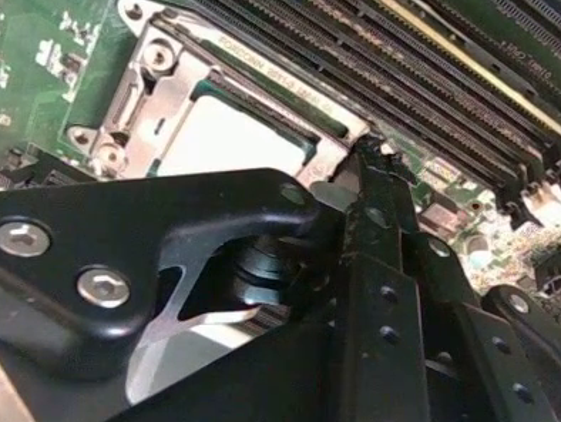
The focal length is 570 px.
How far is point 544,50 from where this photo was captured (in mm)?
151

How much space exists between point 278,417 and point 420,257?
57 mm

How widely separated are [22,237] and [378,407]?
49mm

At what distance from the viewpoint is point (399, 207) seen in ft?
0.45

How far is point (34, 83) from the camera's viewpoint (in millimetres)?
193

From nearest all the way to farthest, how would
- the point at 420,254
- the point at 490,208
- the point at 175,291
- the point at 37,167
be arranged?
the point at 175,291 → the point at 420,254 → the point at 490,208 → the point at 37,167

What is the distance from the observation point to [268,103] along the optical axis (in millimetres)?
172

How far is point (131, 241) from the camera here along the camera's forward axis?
0.269ft

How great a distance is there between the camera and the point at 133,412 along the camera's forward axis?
6.4 cm

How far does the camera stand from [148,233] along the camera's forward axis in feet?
0.28

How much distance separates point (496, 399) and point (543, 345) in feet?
0.10

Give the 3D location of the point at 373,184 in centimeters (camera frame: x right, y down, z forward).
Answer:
(2.3, -0.6, 13.5)

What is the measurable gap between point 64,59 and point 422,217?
4.98 inches

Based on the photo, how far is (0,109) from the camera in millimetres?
203

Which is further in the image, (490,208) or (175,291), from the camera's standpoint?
(490,208)

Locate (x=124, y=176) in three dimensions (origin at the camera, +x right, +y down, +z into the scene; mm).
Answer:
(-54, -12, 203)

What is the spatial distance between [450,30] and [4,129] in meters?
0.16

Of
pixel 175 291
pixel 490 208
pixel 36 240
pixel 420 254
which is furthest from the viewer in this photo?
pixel 490 208

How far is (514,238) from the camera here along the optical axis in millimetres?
197

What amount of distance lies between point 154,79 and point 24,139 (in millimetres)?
63

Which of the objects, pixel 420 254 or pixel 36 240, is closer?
pixel 36 240

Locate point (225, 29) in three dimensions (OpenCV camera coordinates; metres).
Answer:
(-0.016, -0.053, 0.167)

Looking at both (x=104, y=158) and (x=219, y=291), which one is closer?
(x=219, y=291)
